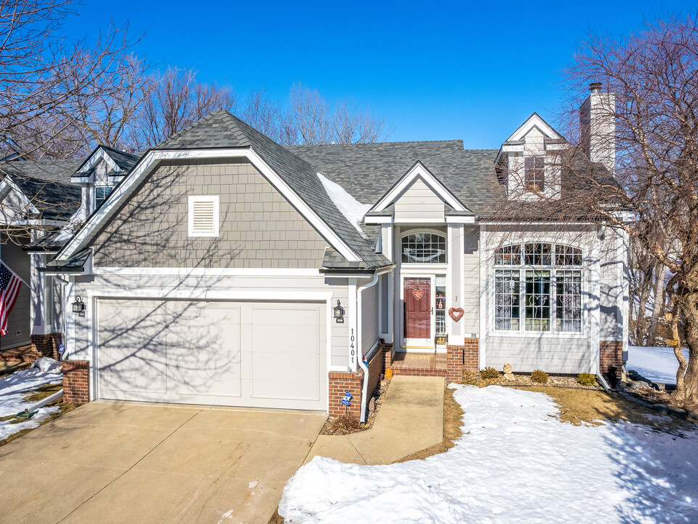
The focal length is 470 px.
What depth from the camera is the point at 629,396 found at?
10342 millimetres

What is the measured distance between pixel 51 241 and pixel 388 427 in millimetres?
9270

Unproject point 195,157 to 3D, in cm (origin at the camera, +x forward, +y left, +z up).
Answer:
(900, 299, 203)

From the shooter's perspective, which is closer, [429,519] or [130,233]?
[429,519]

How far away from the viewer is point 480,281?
12.1m

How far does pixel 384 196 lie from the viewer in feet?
36.8

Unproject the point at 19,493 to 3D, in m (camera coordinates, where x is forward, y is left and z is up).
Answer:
(6.07, 4.37, -3.06)

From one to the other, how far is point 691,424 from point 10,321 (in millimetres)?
17735

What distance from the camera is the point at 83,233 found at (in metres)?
9.30

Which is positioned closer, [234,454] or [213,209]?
[234,454]

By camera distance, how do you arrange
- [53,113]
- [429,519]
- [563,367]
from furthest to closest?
[563,367] > [53,113] > [429,519]

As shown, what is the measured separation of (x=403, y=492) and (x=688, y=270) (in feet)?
23.9

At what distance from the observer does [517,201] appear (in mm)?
10888

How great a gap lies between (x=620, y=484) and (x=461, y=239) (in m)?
6.15

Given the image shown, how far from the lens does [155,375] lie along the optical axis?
9532mm

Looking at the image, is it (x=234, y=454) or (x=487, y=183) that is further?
(x=487, y=183)

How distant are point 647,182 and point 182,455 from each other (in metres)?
9.40

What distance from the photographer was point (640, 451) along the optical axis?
7471mm

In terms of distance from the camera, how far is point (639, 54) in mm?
9216

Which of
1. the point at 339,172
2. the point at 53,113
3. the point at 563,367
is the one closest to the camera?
the point at 53,113

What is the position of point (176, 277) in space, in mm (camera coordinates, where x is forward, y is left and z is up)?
(9322, 3477, -313)

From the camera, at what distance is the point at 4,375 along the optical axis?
38.9 feet

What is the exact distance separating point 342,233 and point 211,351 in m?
3.53
